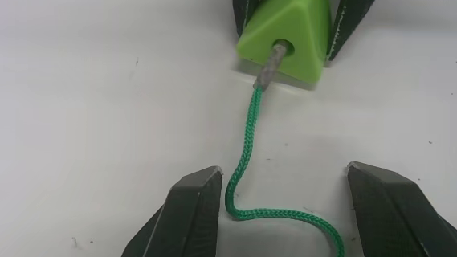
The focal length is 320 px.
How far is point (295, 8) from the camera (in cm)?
9.3
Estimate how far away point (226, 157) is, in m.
0.105
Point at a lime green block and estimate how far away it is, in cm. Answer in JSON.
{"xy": [293, 14], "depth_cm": 9.4}
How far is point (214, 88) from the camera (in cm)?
11.6
